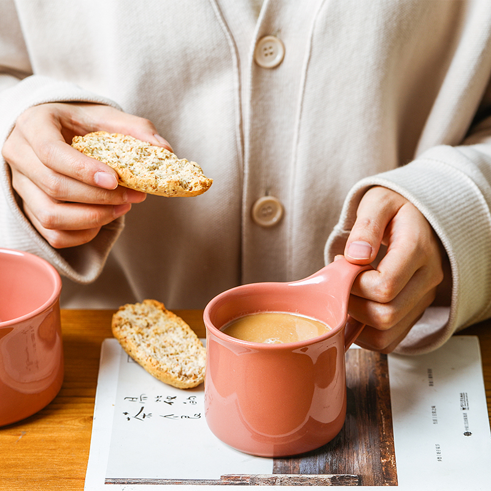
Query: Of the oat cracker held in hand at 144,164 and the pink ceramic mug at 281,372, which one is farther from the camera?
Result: The oat cracker held in hand.
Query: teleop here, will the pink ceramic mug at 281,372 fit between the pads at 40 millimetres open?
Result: No.
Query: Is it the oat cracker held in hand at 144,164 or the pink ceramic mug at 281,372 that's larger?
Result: The pink ceramic mug.
